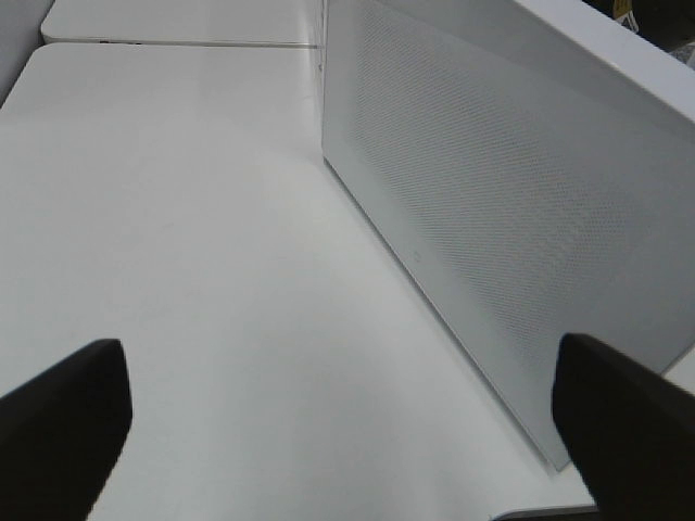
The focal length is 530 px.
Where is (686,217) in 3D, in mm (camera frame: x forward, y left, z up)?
(211, -133, 7)

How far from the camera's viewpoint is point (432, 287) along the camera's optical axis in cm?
41.7

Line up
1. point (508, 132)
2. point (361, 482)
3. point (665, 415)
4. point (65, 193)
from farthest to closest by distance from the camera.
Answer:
1. point (65, 193)
2. point (361, 482)
3. point (508, 132)
4. point (665, 415)

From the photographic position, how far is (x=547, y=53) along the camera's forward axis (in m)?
0.247

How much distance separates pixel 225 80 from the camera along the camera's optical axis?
622 mm

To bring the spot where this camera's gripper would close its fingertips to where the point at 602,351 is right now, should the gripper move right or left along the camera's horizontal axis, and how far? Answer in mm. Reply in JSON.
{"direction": "right", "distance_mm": 52}

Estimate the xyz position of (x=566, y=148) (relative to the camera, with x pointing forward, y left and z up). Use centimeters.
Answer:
(25.4, -10.4, 4.2)

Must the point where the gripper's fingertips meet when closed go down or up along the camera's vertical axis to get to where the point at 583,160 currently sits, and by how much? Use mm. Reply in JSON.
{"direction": "up", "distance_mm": 67}

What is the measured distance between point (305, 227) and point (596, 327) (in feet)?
0.873

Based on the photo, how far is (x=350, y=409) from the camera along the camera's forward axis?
366 mm

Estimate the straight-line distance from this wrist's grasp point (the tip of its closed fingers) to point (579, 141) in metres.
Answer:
0.181

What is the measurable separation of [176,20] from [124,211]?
35.0 centimetres

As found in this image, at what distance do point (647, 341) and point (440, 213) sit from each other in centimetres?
15.8

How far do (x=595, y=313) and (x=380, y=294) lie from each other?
0.188 m

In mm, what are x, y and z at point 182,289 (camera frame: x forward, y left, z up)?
(427, 129, -42)

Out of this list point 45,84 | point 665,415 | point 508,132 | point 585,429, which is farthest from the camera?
point 45,84

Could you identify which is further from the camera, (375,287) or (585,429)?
(375,287)

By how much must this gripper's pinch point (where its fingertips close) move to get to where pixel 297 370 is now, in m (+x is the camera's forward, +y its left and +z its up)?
(0.263, 0.035, -0.064)

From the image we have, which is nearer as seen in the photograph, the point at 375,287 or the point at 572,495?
the point at 572,495

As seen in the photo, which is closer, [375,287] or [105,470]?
[105,470]

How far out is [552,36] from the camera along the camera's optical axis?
0.794ft

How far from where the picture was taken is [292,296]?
42.6 cm

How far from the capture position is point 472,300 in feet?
1.209

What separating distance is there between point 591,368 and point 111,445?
0.098 meters

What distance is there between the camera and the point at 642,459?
0.092 metres

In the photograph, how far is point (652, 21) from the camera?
0.416 m

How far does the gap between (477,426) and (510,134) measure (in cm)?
19.7
